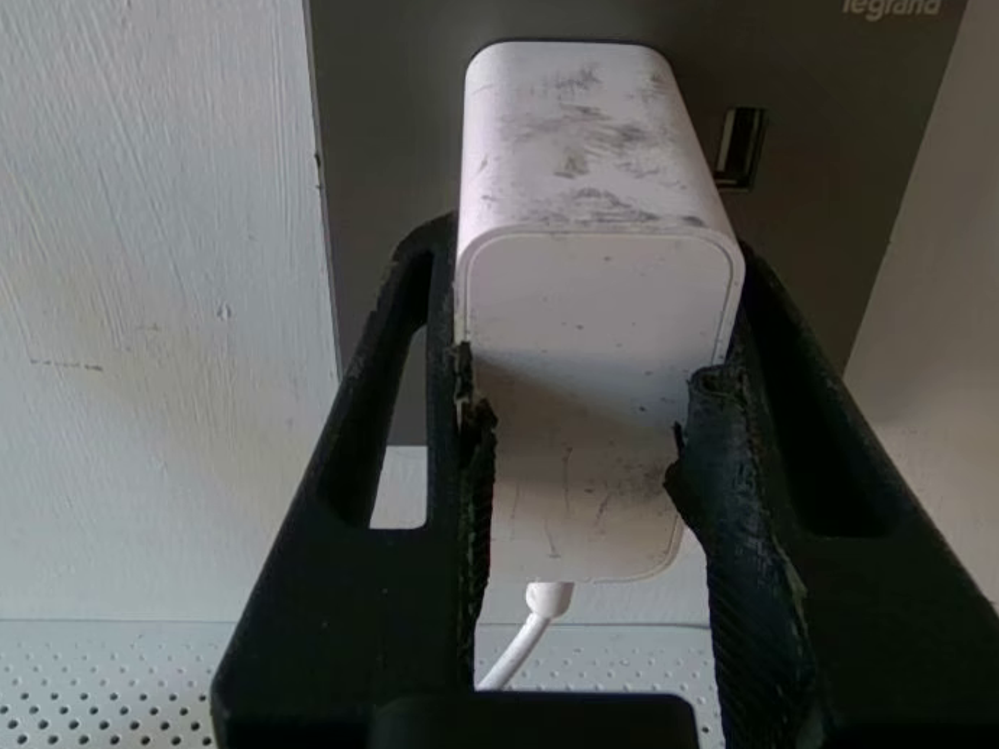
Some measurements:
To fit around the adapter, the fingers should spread 2.9 centimeters.
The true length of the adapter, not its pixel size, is 7.0 centimeters.
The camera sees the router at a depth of 20.2 centimeters.
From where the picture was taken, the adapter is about 9.9 centimeters away.
